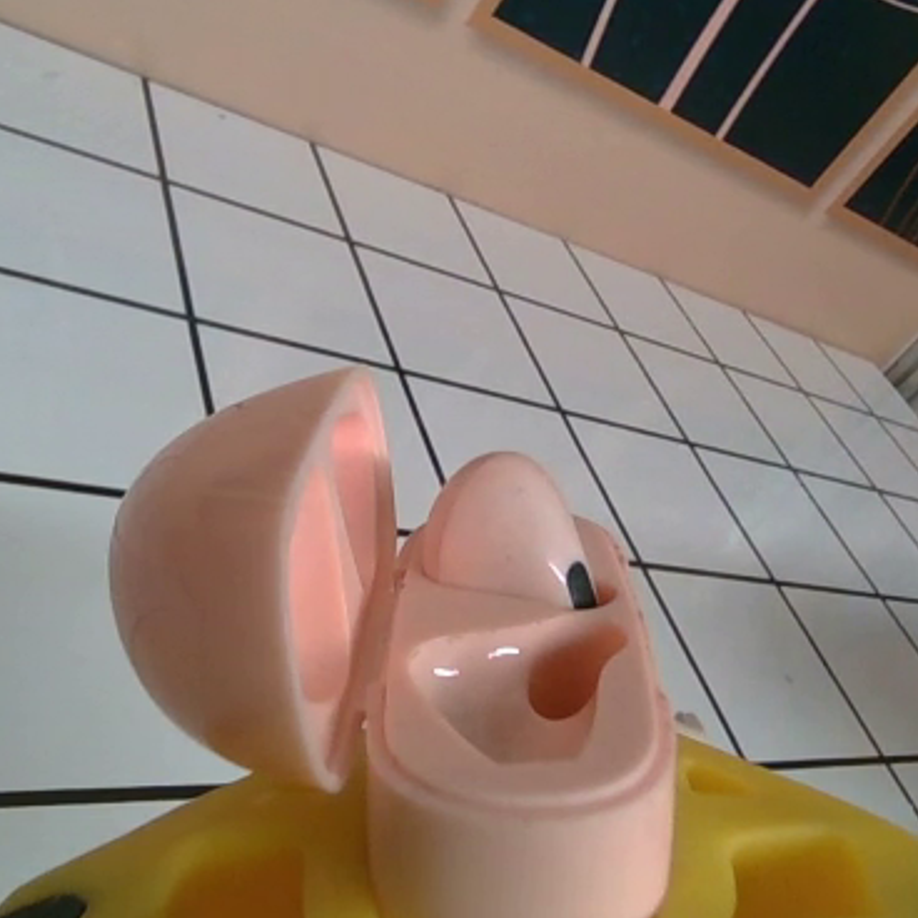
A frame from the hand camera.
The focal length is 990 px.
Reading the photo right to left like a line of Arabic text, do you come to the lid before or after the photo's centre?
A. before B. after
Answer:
B.
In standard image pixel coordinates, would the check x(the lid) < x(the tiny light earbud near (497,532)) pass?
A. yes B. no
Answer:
A.
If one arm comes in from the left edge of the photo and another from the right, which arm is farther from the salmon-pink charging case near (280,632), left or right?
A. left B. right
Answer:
B.
